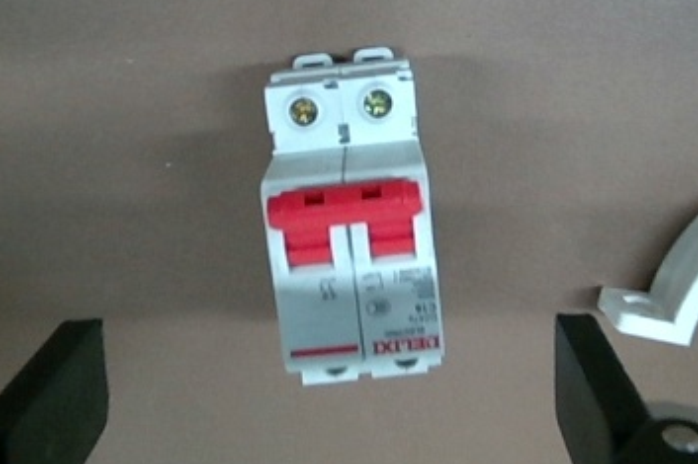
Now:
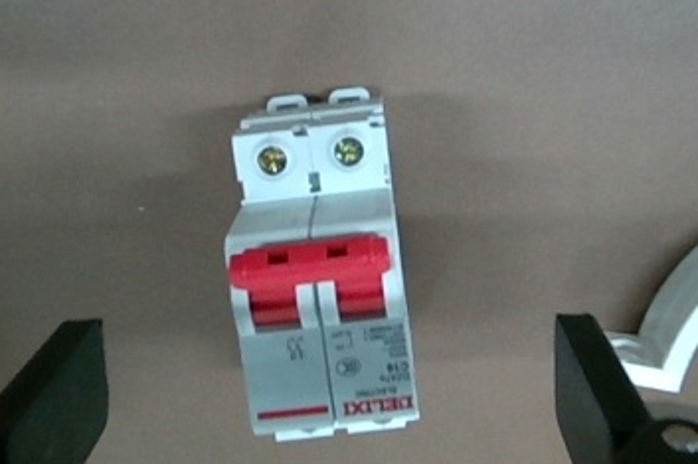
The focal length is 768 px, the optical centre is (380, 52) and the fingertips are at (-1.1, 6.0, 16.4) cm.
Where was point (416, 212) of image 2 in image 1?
[438, 167]
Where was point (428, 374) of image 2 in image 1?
[450, 324]
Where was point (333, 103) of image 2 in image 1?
[358, 61]
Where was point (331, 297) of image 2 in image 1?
[363, 238]
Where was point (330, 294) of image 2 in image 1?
[363, 236]
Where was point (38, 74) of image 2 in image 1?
[69, 31]
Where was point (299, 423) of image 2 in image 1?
[330, 362]
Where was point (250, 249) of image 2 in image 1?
[286, 192]
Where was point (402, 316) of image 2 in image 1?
[430, 259]
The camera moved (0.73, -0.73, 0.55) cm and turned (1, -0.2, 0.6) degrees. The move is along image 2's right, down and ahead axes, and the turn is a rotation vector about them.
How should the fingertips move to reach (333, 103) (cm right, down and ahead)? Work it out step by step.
Match in image 1: (358, 61)
Lens distortion: small
With the camera's turn undone = (358, 61) rotated by (-1, 0.2, -0.6) degrees = (361, 75)
Parallax in x = 361 - 333 = 28 px
Pixels from centre = 361 - 380 = -19 px
Depth = (focal length * move right - pixels from centre * move ahead) / parallax = (768 * 0.73 - (-19) * 0.55) / 28 = (560.64 - (-10.45)) / 28 = 571.09 / 28 = 20.4 cm
Right of the camera = (x - centre x) * depth / focal length = (333 - 380) * 20.4 / 768 = -1.2 cm
Down from the camera = (y - centre y) * depth / focal length = (103 - 52) * 20.4 / 768 = 1.4 cm
From the fingertips = (right, down, depth) - fingertips = (-1.2, 1.4, 20.4) - (-1.1, 6.0, 16.4) = (-0.1, -4.6, 4.0) cm
Is that point where the fingertips would close? no
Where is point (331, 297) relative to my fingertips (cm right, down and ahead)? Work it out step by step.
Match in image 1: (363, 238)
Lens distortion: small
With the camera's turn undone = (363, 238) rotated by (-1, 0.2, -0.6) degrees = (368, 252)
Parallax in y = 252 - 297 = -45 px
Pixels from centre = 252 - 52 = 200 px
Depth = (focal length * move down - pixels from centre * move ahead) / parallax = (768 * (-0.73) - 200 * 0.55) / (-45) = (-560.64 - 110) / (-45) = -670.64 / (-45) = 14.9 cm
Right of the camera = (x - centre x) * depth / focal length = (331 - 380) * 14.9 / 768 = -1.0 cm
Down from the camera = (y - centre y) * depth / focal length = (297 - 52) * 14.9 / 768 = 4.8 cm
From the fingertips = (right, down, depth) - fingertips = (-1.0, 4.8, 14.9) - (-1.1, 6.0, 16.4) = (0.1, -1.2, -1.5) cm
Is that point where the fingertips would close? maybe
